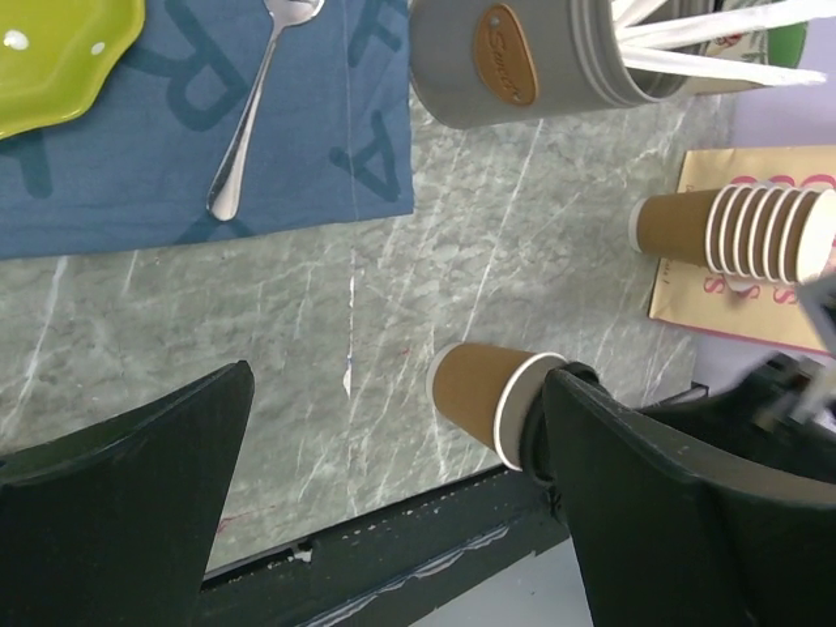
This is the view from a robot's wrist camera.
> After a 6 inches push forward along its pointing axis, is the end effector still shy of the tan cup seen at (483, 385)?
no
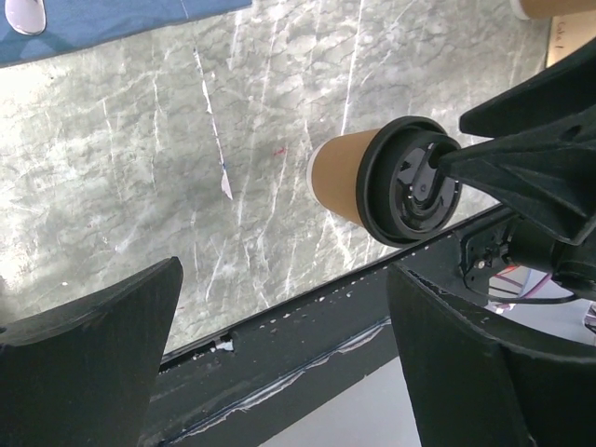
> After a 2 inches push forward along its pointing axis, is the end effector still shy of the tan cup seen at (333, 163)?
yes
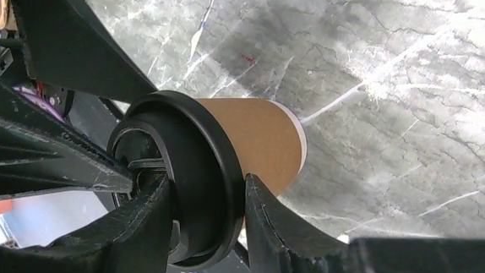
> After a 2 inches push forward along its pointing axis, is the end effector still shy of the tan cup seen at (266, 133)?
no
